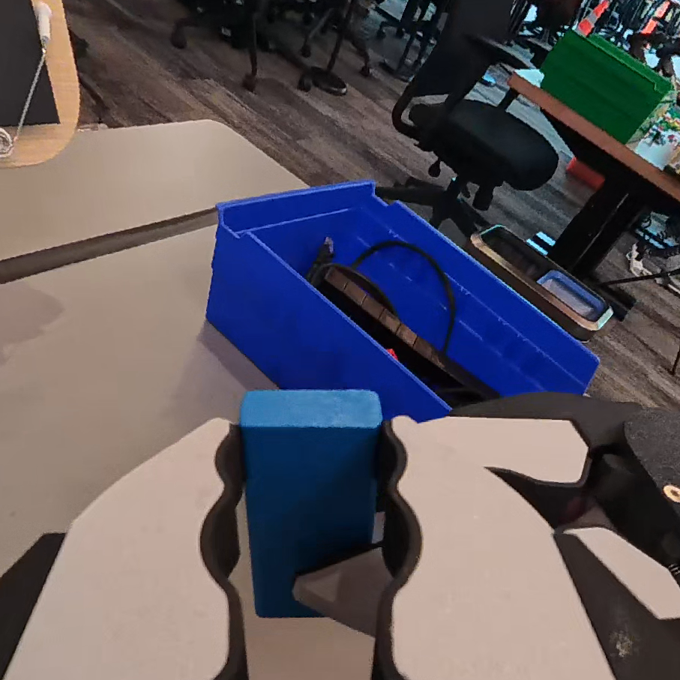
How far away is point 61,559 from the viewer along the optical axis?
81mm

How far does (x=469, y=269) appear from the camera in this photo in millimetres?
597

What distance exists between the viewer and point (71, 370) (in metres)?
0.43

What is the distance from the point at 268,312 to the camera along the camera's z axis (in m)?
0.48
